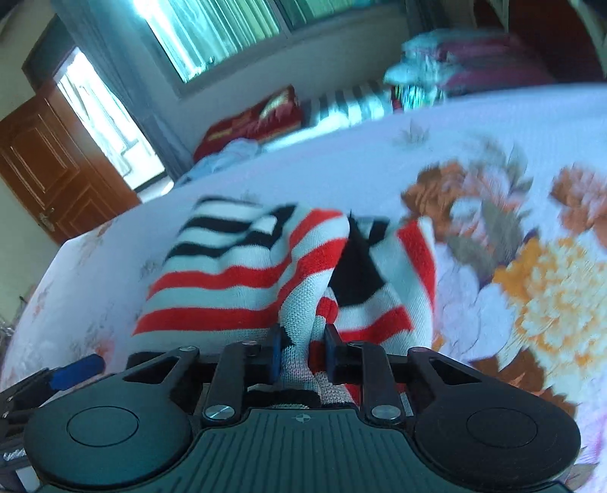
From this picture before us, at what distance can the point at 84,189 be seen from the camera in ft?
6.13

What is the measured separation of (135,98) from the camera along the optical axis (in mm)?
1395

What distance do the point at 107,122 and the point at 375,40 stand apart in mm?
3873

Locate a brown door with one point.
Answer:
[49, 159]

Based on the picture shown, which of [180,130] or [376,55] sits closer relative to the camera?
[376,55]

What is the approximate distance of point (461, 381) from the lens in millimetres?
68

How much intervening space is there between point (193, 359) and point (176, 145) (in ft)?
6.68

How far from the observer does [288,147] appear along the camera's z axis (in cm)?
43.9

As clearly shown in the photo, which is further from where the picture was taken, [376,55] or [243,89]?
[243,89]

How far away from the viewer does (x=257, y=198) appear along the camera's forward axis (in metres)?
0.37

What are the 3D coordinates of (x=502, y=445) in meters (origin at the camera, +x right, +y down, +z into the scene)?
(0.041, 0.038, 0.038)

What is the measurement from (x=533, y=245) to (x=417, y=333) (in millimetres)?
128

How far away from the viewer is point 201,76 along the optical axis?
1.48 meters

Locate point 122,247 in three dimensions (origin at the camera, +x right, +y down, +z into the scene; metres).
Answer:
(-0.370, -0.031, 0.491)

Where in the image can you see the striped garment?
(235, 281)

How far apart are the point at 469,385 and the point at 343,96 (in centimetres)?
159.9

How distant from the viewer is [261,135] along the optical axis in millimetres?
1231

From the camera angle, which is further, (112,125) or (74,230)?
(112,125)

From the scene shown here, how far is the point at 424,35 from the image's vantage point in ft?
2.47
